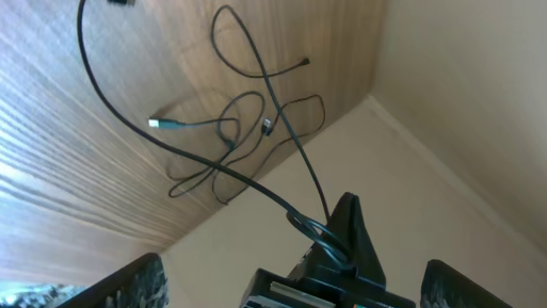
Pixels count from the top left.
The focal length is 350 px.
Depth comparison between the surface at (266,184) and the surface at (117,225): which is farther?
The surface at (266,184), by depth.
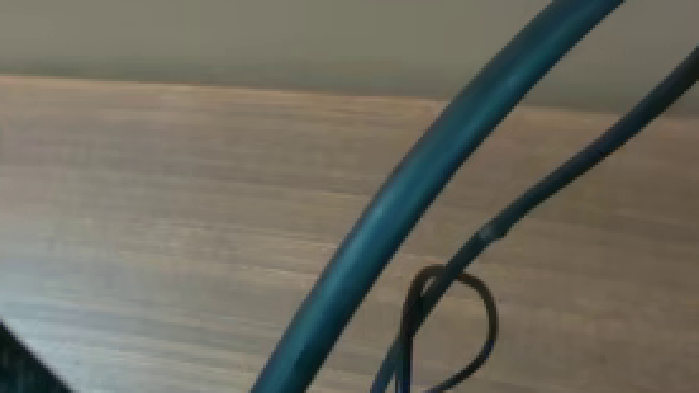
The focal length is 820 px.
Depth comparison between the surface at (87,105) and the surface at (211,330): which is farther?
The surface at (87,105), by depth.
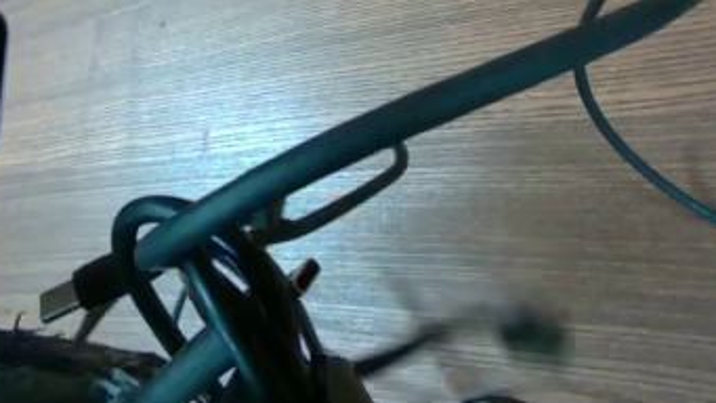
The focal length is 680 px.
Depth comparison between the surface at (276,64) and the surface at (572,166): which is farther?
The surface at (276,64), by depth.
